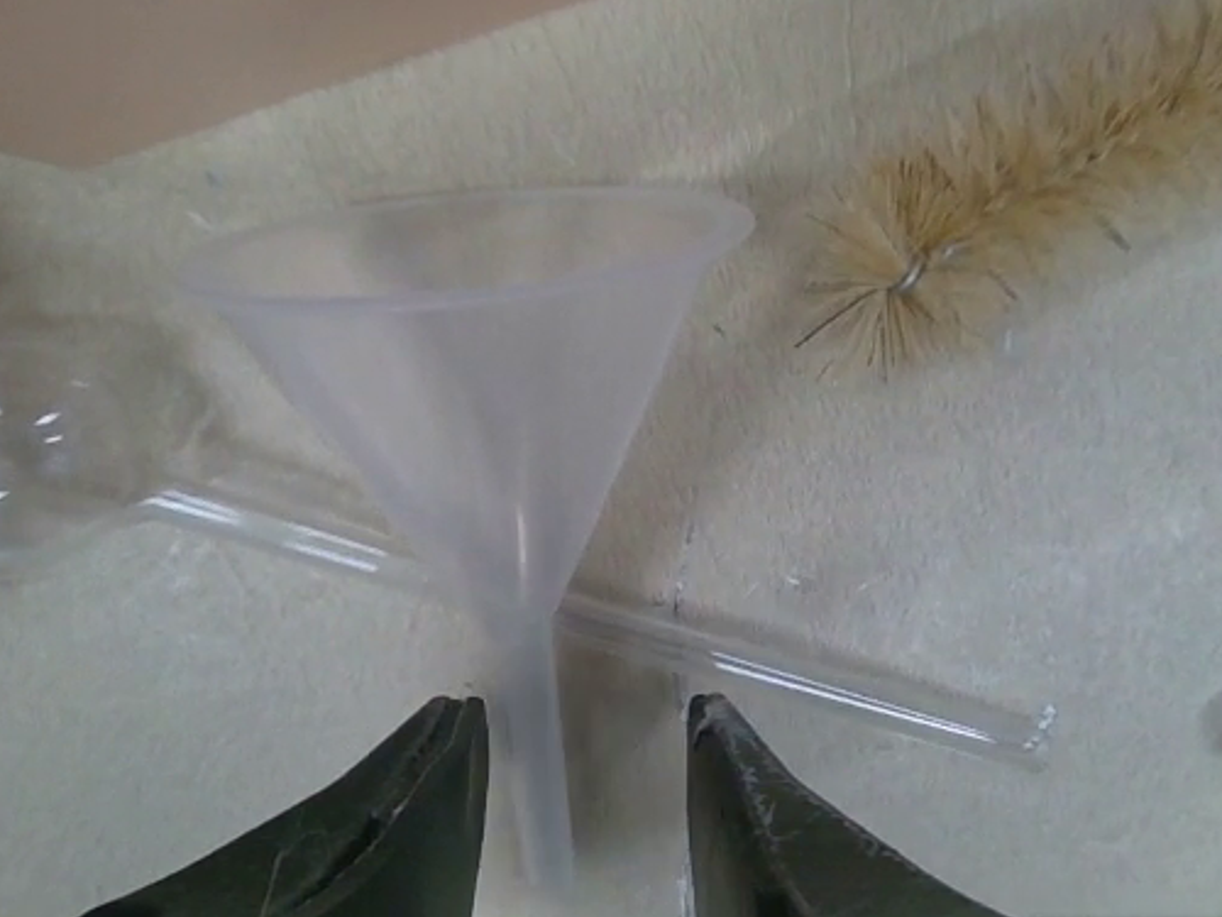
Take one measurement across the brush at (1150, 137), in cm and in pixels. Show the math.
Real span ≈ 2.6 cm
Opposite edges: (1098, 47), (1192, 210)
Span in the image = √((1192 − 1098)² + (210 − 47)²) = 188 px
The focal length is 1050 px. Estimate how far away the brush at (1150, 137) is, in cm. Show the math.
Distance from the camera = focal length × real span / span in the image = 1050 × 2.6 / 188 = 14.5 cm
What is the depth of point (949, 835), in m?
0.167
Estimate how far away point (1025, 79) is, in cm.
14.3
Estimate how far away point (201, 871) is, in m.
0.084
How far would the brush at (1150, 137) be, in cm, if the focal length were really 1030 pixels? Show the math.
Distance from the camera = focal length × real span / span in the image = 1030 × 2.6 / 188 = 14.2 cm
